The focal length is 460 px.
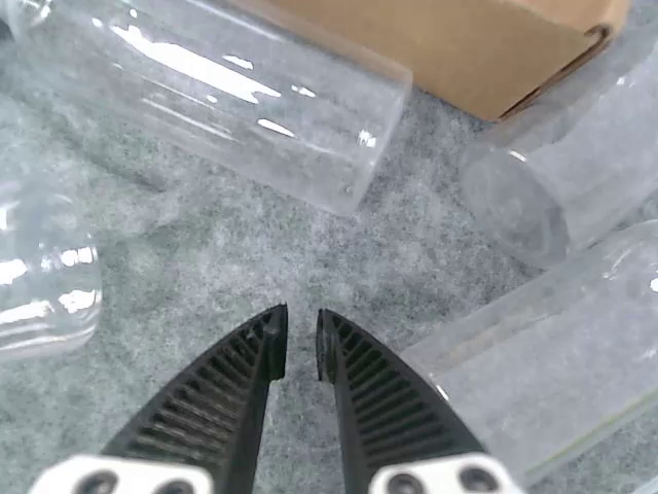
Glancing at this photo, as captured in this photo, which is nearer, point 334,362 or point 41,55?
point 334,362

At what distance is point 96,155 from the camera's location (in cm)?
14.8

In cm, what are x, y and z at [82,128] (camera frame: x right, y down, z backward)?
(-8.2, -3.8, -14.9)

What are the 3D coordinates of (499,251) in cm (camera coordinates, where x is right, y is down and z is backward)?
(5.3, 0.1, -15.4)

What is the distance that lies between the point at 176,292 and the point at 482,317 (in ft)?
0.32

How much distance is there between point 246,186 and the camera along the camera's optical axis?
0.489ft

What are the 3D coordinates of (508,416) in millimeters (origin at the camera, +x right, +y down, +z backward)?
(52, 51, -142)

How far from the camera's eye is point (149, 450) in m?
0.08

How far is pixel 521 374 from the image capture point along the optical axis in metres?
0.14

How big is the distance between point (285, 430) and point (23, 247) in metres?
0.10

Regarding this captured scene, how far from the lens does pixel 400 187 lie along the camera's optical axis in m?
0.15

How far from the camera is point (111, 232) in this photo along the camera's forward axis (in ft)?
0.47

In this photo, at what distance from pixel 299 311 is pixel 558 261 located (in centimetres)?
8.6

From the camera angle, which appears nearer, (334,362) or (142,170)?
(334,362)

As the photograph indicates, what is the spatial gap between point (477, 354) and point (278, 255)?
69 millimetres

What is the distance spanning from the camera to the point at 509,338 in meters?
0.14

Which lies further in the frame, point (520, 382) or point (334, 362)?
point (520, 382)

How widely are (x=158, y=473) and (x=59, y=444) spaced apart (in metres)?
0.08

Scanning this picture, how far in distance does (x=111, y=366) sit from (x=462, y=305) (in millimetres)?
109

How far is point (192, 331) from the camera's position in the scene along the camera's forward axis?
0.14 m

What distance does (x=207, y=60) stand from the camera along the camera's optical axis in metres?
0.15
